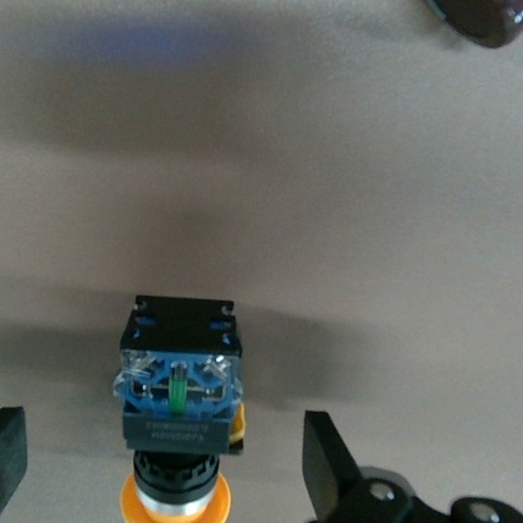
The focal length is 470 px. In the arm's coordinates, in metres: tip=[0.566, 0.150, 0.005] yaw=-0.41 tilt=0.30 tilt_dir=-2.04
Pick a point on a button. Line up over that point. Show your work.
Button: at (175, 423)
Going straight down, the gripper lands at: (168, 420)
Offset right in the picture ≈ 0.004 m
Offset up in the picture ≈ 0.016 m
Picture right, in the arm's axes = (cos(yaw), sin(yaw)) = (cos(-0.41), sin(-0.41)) = (0.917, -0.399)
Picture up, in the arm's axes = (-sin(yaw), cos(yaw)) = (0.399, 0.917)
Move = offset right × picture right + offset up × picture up = 0.004 × (0.917, -0.399) + 0.016 × (0.399, 0.917) = (0.010, 0.013) m
Goal = tip + move = (0.566, 0.150) + (0.010, 0.013) = (0.576, 0.163) m
Length of the move = √(0.010² + 0.013²) = 0.016 m
Lined up already (within 0.02 m)? 0.016 < 0.02, so yes
